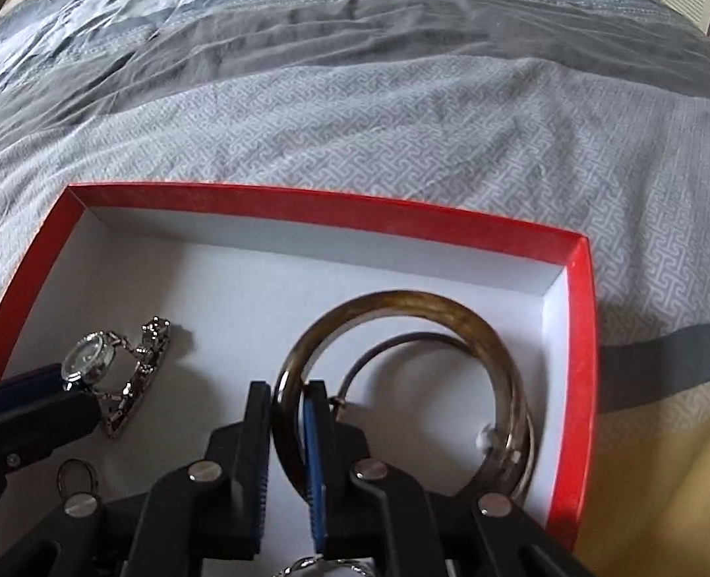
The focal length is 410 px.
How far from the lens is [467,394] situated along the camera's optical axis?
0.127m

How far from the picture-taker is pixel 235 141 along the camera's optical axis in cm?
19.5

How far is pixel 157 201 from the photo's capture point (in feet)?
0.466

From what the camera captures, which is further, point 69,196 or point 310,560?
point 69,196

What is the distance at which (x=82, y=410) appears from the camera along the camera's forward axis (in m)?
0.110

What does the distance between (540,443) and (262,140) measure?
180 mm

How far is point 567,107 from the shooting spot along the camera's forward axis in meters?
0.190

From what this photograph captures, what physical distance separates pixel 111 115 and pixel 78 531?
0.285 meters

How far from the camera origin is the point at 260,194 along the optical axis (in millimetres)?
130

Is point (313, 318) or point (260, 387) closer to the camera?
point (260, 387)

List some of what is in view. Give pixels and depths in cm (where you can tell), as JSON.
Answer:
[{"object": "twisted silver bracelet", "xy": [318, 574]}, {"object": "brown bangle", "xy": [397, 304]}, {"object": "box floor", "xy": [215, 343], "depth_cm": 14.2}, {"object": "thin dark ring", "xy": [395, 341]}]

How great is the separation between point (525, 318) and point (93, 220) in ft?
0.614

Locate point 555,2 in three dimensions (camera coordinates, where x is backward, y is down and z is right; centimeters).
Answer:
(-29.2, -27.6, 21.4)

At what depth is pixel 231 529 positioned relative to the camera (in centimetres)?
6.3

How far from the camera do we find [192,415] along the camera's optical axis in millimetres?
130

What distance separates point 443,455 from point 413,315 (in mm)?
46

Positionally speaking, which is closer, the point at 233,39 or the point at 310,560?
the point at 310,560

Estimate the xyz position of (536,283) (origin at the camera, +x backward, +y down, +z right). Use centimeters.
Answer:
(-13.2, -0.2, 6.4)
